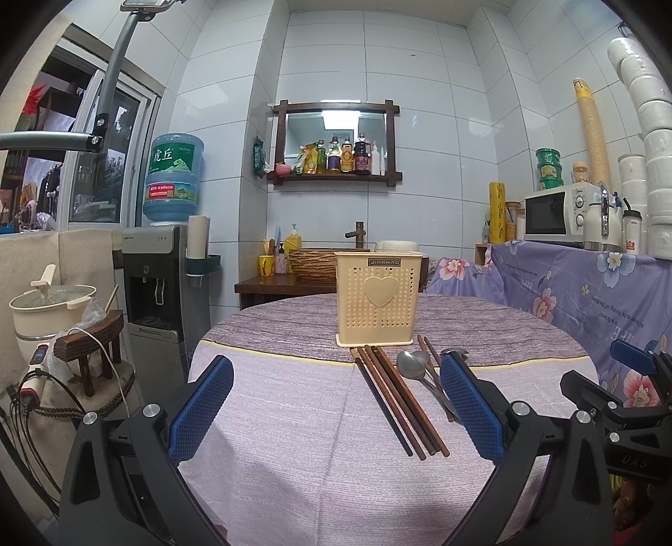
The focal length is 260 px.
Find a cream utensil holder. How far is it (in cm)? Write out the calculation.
Location: (378, 300)
Opposite edges: (337, 299), (416, 299)
Apparent span = 416 − 337 = 79 px
True span ≈ 13.3 cm
Distance = focal length × true span / apparent span = 260 × 13.3 / 79 = 43.8 cm
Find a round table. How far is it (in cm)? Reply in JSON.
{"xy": [293, 440], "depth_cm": 19.8}
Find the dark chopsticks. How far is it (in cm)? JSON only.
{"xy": [399, 402], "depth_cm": 25.6}
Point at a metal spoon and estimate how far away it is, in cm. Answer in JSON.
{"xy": [409, 365], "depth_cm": 31.9}
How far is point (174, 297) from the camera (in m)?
0.851
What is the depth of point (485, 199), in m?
1.391
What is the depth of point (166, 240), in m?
0.800
